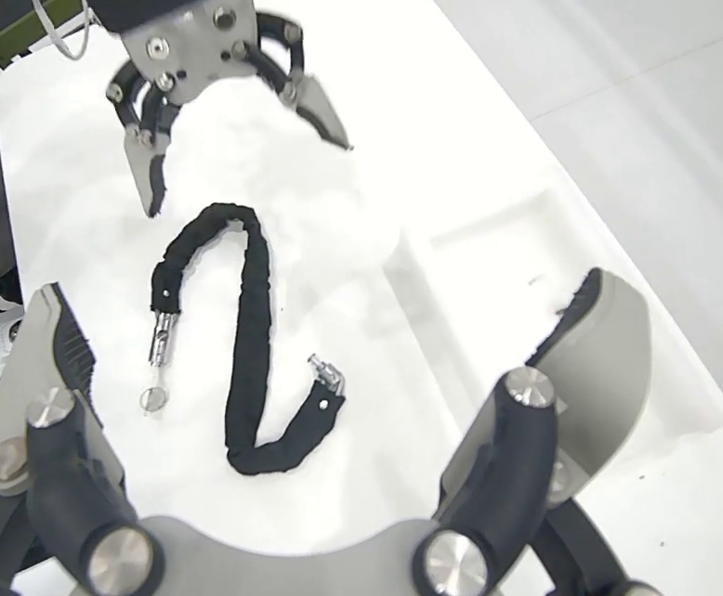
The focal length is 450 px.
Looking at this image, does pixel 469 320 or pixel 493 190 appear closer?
pixel 469 320

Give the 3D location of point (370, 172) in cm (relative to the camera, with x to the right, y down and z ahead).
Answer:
(0.8, -13.8, 48.6)

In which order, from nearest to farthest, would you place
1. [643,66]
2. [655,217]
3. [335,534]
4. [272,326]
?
1. [335,534]
2. [272,326]
3. [655,217]
4. [643,66]

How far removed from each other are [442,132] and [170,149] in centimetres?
32.0

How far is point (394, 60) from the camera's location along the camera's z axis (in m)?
0.520

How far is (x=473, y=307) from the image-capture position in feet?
1.409

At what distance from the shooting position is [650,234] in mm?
1077

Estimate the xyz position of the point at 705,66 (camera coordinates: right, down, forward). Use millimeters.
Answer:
(931, -620, 1190)

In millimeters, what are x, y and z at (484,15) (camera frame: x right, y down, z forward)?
(350, -799, 1221)

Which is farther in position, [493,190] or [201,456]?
[493,190]

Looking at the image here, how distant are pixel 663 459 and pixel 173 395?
446mm

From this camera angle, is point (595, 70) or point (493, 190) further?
point (595, 70)

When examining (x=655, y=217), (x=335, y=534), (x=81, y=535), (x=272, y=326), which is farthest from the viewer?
(x=655, y=217)

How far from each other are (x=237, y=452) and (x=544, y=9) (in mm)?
1415

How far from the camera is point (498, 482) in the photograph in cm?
7.6

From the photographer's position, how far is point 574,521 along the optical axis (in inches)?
3.57

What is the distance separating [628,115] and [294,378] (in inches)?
46.09

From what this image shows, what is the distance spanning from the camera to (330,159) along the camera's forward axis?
490 millimetres

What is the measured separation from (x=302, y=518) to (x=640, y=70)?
4.513ft

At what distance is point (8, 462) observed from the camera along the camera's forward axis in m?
0.076

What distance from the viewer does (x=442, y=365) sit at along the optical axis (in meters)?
0.434

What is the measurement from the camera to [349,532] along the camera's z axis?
39.9 centimetres

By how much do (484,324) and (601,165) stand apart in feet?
2.974
